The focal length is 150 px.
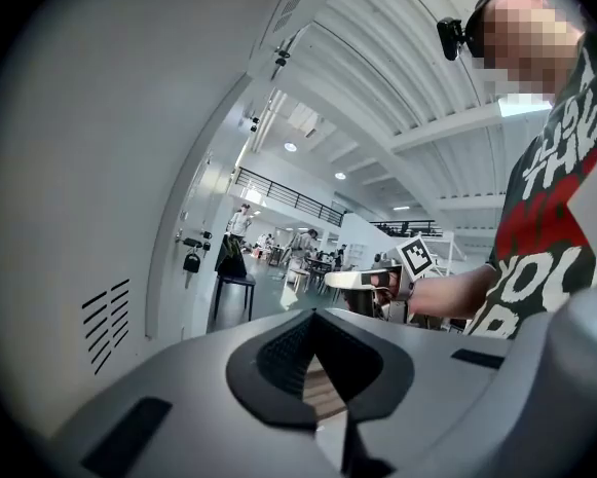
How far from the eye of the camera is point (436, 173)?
1.900m

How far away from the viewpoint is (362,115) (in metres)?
1.452

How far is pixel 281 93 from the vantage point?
320.2cm

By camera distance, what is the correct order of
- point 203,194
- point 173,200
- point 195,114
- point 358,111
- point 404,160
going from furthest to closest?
point 404,160
point 358,111
point 203,194
point 173,200
point 195,114

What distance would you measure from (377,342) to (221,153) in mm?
431

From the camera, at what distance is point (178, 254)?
25.0 cm

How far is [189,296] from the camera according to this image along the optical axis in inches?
19.15

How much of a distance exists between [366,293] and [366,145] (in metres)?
2.082

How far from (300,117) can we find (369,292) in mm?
5294

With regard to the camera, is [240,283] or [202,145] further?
[240,283]

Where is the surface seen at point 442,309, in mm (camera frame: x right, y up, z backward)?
(266, -135, -209)

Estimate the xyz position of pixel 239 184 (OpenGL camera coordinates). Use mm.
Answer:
(-2360, 2171, -5892)

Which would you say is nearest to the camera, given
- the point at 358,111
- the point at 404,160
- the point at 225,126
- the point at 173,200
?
the point at 173,200

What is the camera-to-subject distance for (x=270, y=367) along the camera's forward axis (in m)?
0.064

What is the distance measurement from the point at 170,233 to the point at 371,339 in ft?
0.832

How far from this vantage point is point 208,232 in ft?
1.526

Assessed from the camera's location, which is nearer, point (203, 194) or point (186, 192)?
point (186, 192)

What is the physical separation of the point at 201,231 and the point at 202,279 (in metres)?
0.427

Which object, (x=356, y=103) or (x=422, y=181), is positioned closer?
(x=356, y=103)

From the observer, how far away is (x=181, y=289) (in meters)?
0.342

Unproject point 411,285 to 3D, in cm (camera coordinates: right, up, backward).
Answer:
(17.8, -7.4, -20.6)

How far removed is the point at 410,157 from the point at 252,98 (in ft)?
8.231

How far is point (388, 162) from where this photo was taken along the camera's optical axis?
6.052 ft
